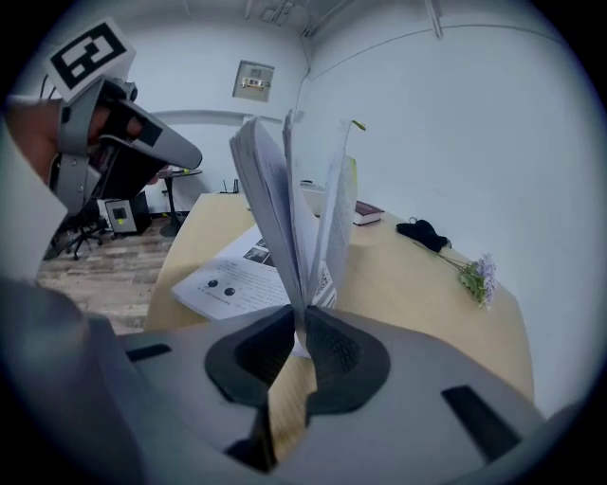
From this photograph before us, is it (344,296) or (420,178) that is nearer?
(344,296)

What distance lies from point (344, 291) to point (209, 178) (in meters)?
2.186

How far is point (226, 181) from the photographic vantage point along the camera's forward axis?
71.01 inches

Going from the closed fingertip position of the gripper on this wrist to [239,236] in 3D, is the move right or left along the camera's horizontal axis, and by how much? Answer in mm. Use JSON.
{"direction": "left", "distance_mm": 120}

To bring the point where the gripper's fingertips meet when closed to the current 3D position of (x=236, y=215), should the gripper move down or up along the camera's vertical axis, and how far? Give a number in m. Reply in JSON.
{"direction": "up", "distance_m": 0.114}

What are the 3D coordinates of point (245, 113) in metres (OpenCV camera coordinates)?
(-0.717, -1.575, 1.394)

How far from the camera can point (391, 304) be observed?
0.188 metres

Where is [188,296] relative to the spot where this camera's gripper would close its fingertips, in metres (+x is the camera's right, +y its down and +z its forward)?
(-0.129, 0.018, 0.031)

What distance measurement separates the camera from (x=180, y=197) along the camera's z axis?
160.3cm

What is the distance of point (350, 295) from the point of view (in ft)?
0.645

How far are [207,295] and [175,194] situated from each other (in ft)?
7.394

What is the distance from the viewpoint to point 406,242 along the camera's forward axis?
0.437 metres

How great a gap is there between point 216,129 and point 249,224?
1.994 m

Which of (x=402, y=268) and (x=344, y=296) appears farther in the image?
(x=402, y=268)

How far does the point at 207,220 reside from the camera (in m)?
0.313

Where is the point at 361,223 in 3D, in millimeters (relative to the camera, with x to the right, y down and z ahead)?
(209, -52, 478)

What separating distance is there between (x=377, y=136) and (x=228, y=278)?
3.774 ft

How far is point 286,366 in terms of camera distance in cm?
10.5

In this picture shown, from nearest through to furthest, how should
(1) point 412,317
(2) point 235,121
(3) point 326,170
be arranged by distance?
1. (1) point 412,317
2. (3) point 326,170
3. (2) point 235,121

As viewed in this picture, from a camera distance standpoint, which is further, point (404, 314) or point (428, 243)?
point (428, 243)

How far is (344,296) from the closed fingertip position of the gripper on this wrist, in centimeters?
11.3

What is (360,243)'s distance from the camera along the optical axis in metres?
0.352

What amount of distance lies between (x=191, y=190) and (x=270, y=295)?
2227 millimetres

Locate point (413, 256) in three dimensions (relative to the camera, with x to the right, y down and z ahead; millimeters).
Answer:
(322, 53, 350)

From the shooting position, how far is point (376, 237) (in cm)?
41.6

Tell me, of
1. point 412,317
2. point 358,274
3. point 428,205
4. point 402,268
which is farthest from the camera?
point 428,205

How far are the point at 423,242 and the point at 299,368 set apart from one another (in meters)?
0.590
